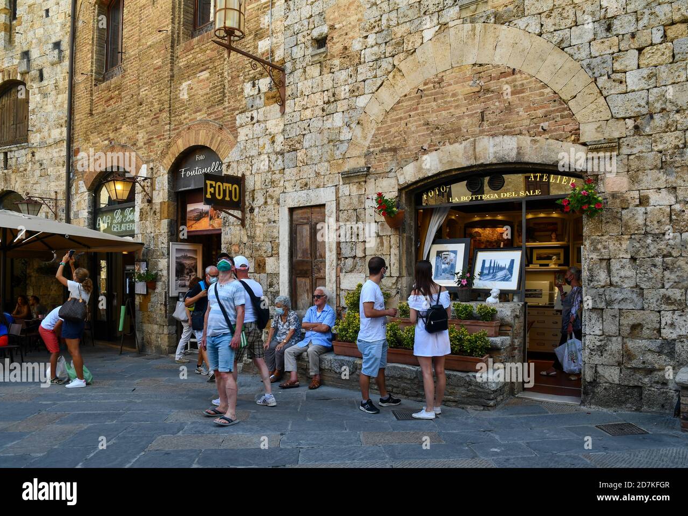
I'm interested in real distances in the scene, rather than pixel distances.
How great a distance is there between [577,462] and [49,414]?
18.2 ft

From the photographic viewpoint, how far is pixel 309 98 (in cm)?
881

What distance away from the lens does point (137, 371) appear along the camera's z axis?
30.1 feet

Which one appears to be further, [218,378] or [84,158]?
[84,158]

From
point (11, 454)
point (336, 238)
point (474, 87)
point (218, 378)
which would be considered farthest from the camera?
point (336, 238)

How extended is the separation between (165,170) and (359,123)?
5.06 meters

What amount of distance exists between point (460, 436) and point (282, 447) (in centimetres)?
169

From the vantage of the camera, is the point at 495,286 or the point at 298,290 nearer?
the point at 495,286

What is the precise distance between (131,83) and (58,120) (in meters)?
3.38

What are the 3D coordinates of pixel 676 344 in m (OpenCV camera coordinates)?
(3.51, 0.91, 5.56)

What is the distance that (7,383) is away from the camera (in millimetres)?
7968

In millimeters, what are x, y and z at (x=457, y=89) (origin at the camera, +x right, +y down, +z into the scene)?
(1540, -2291, 7170)

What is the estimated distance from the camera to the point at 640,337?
576cm

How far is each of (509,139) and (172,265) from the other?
728 cm

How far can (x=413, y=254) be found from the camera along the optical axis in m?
7.84

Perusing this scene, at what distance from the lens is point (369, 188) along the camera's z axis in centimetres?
801

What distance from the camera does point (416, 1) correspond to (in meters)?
7.55

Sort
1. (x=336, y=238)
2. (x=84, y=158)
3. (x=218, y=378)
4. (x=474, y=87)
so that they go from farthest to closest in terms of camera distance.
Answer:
(x=84, y=158) > (x=336, y=238) > (x=474, y=87) > (x=218, y=378)

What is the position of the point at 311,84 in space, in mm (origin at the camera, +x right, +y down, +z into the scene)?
(-548, -2889, 8799)

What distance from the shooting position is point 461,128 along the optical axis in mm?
7108

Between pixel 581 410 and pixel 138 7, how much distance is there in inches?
484

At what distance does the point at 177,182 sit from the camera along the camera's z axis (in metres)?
11.3

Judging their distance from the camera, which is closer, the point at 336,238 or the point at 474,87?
the point at 474,87
